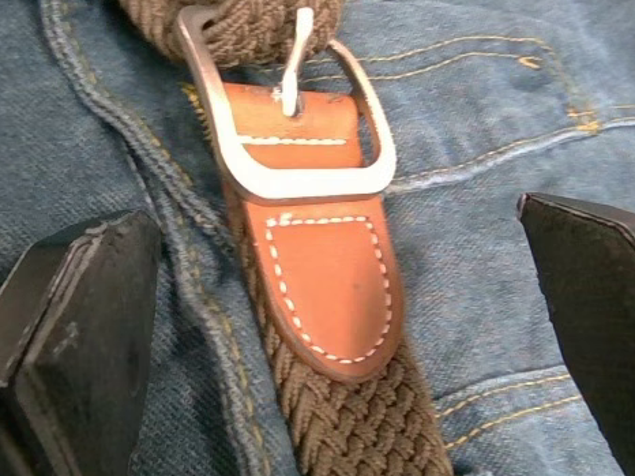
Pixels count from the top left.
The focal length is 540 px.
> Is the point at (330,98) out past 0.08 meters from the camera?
Yes
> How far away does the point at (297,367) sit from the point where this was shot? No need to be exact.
0.09 meters
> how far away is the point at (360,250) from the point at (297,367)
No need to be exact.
0.03 meters
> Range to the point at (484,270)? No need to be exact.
0.13 meters
